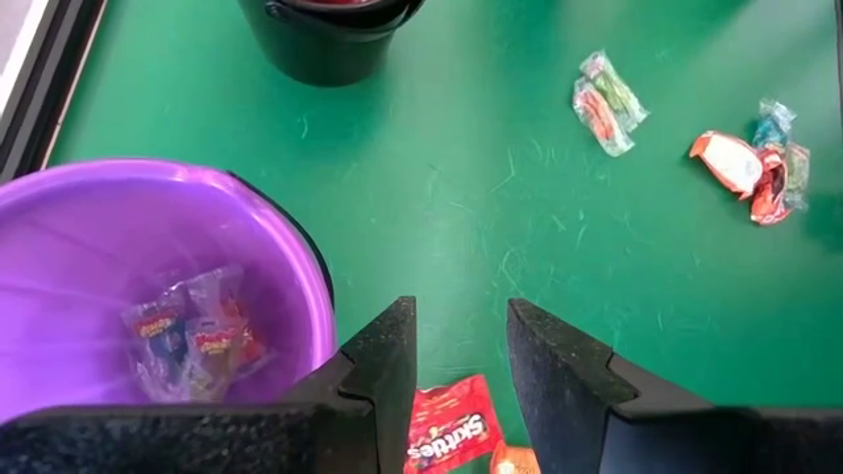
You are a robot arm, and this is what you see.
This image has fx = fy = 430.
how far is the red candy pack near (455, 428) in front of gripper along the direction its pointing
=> I'd say 14.7 cm.
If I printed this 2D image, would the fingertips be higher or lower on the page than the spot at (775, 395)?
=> In the 2D image, the fingertips appear higher than the spot at (775, 395).
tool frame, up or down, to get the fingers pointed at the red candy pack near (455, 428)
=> Move down.
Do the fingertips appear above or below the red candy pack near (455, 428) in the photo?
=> The fingertips appear above the red candy pack near (455, 428) in the photo.
